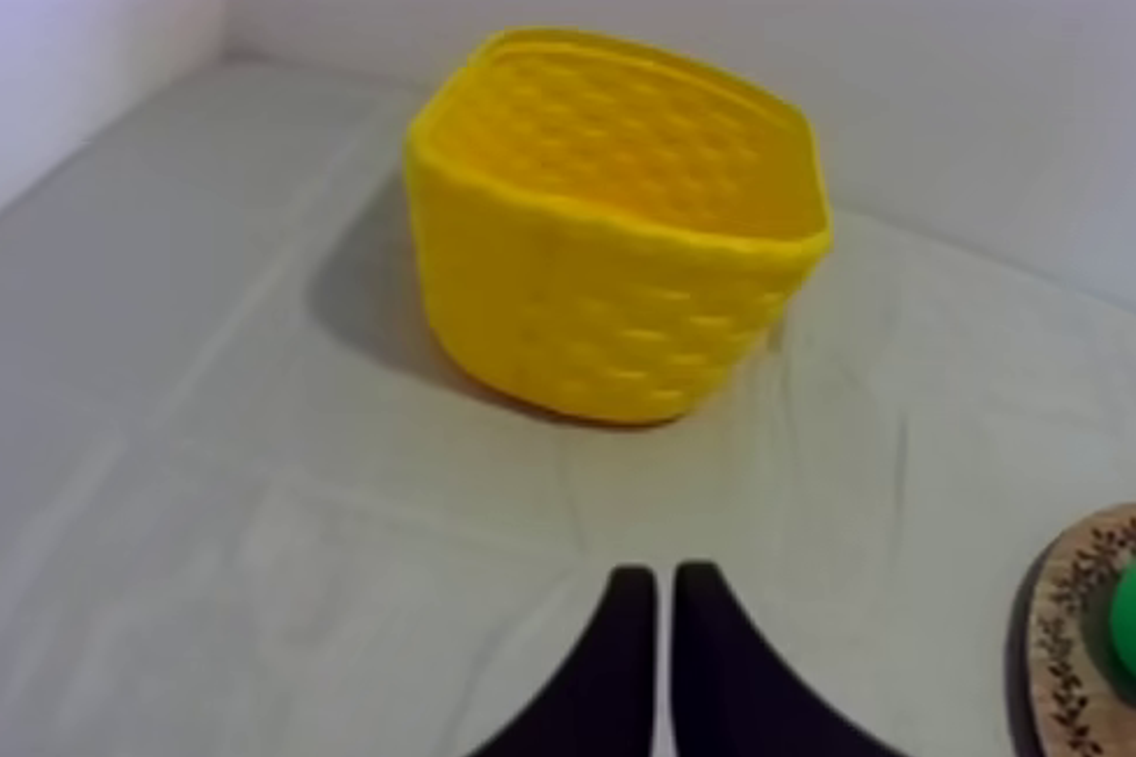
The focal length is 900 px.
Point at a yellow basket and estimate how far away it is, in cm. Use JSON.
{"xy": [563, 212], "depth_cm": 34.8}
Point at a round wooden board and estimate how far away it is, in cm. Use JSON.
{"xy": [1120, 730], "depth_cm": 35.1}
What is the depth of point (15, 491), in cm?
32.9
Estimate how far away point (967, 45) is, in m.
0.620
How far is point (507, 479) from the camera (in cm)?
40.5
